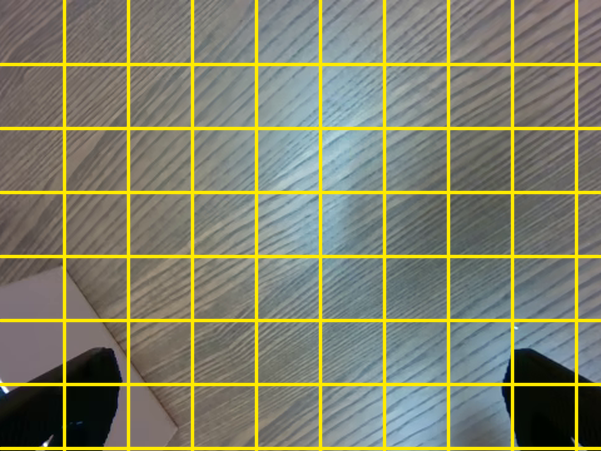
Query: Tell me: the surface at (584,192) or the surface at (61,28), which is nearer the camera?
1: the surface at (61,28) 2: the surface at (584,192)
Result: 2
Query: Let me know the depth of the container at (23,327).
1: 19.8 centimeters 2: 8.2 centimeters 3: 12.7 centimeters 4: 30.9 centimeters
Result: 4
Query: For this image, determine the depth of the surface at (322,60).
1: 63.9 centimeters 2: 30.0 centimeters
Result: 2
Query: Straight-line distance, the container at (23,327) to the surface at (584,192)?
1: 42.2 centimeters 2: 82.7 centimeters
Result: 1
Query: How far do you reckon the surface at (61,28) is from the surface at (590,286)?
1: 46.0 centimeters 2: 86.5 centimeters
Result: 1
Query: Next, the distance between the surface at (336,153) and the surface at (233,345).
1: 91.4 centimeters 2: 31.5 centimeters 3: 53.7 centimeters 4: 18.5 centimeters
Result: 4
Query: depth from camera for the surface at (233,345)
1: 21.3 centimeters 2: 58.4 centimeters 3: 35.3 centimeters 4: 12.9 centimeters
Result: 3
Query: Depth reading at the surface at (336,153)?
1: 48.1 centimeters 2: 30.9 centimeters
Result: 2
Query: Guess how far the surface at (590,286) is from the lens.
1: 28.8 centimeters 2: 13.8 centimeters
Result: 1
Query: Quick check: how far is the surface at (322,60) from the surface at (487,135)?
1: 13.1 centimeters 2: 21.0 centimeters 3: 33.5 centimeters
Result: 1
